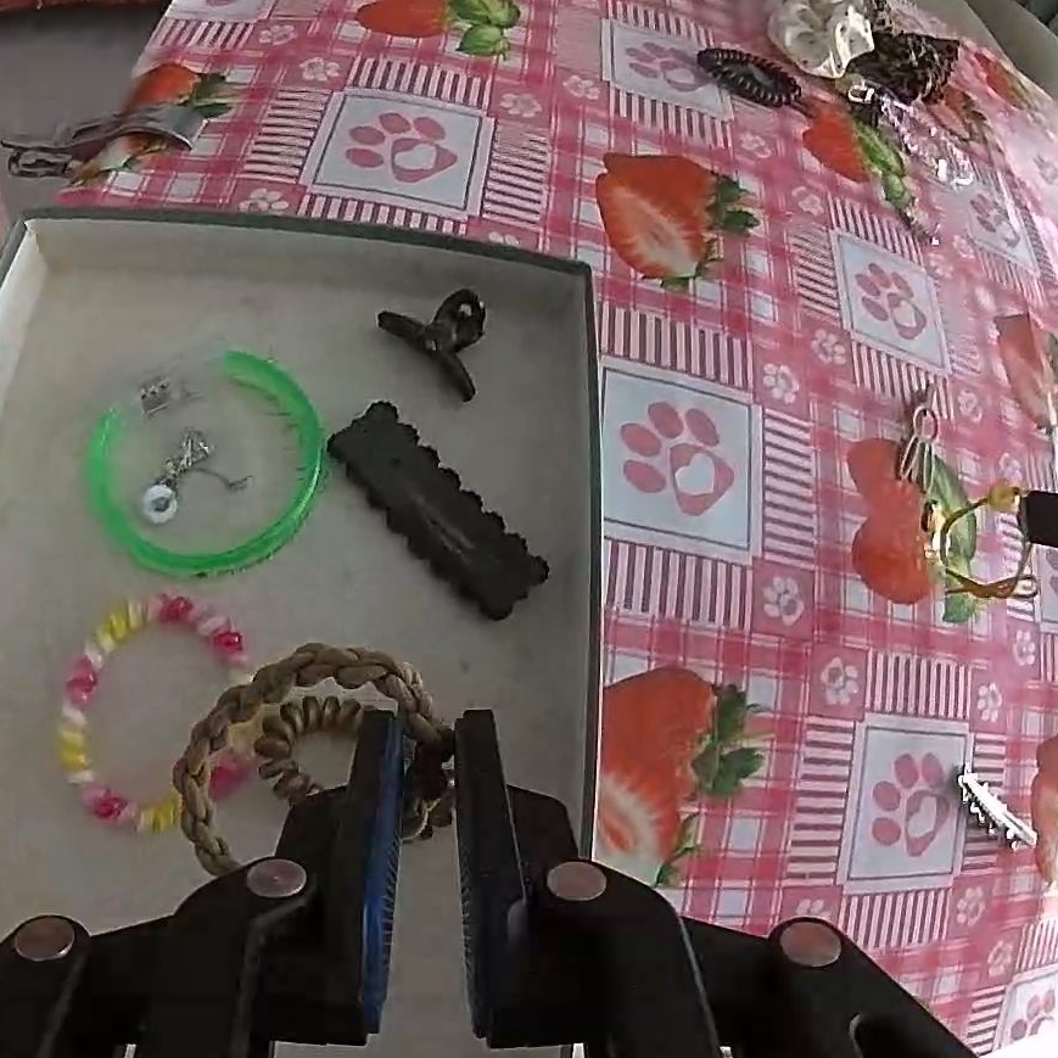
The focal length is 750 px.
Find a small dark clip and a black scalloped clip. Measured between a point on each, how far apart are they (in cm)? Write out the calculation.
Small dark clip: at (459, 320), depth ≈ 25.2 cm
Black scalloped clip: at (419, 496), depth ≈ 24.3 cm
Offset across the image ≈ 6.3 cm
Depth offset = 25.2 - 24.3 = 0.9 cm
Total distance = sqrt(offset across the image^2 + depth offset^2) = sqrt(6.3^2 + 0.9^2) = 6.4 cm
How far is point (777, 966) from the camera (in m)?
0.06
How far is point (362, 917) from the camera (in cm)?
7.5
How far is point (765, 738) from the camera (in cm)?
24.9
